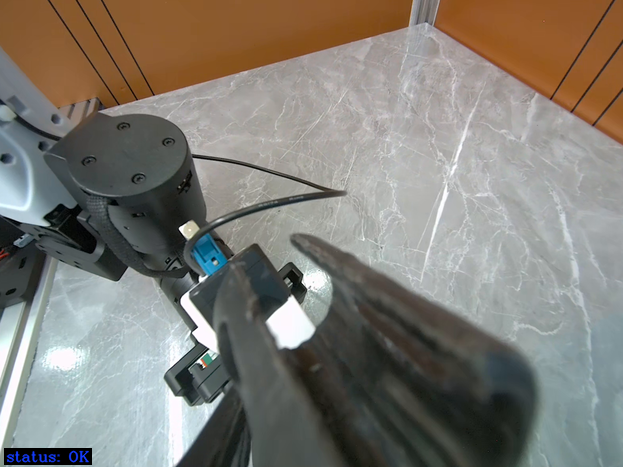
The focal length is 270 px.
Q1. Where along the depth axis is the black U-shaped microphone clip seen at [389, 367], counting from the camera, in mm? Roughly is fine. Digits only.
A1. 151

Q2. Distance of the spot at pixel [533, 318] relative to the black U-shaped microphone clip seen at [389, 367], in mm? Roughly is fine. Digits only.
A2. 175

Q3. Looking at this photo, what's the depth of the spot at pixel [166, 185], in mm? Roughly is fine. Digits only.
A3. 137

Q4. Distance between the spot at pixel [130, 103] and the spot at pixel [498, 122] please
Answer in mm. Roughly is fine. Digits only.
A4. 633

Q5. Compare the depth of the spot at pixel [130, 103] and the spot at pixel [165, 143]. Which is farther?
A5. spot at pixel [130, 103]

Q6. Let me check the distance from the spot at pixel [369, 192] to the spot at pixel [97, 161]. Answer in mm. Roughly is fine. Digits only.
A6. 269

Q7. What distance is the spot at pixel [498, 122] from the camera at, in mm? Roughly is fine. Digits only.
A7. 382

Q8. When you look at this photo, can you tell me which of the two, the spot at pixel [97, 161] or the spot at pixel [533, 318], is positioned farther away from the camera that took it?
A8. spot at pixel [533, 318]

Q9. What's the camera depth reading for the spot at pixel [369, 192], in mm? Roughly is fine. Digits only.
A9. 332

